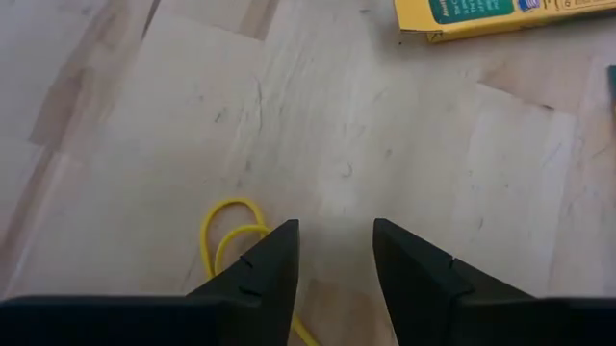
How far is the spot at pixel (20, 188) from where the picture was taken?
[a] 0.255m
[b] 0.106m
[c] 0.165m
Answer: [b]
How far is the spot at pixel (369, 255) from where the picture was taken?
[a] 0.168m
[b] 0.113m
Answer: [b]
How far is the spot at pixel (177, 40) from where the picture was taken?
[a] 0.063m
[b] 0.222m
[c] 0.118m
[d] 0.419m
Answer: [c]
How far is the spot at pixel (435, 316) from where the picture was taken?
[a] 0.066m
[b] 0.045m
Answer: [a]
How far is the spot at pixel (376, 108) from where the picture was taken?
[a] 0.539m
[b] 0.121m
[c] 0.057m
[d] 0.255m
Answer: [b]
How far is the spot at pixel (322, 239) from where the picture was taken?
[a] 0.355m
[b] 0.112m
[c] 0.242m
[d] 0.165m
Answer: [b]
